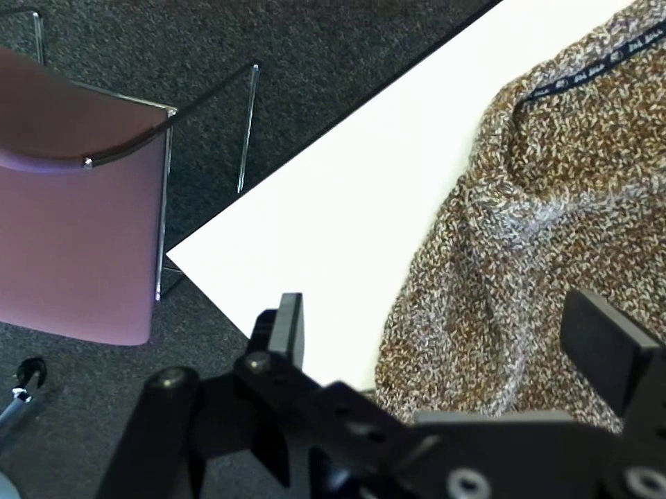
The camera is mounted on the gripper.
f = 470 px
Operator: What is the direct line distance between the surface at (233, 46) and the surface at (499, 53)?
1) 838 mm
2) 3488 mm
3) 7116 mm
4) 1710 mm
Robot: 1
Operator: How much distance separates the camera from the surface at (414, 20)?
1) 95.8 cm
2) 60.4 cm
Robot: 1
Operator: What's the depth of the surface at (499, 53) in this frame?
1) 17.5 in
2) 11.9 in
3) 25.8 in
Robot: 2
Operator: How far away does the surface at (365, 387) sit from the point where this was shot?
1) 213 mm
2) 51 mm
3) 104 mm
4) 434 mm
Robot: 4
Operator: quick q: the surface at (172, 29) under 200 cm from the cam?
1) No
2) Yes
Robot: 2
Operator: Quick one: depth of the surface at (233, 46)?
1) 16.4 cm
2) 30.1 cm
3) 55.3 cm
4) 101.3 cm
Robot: 4
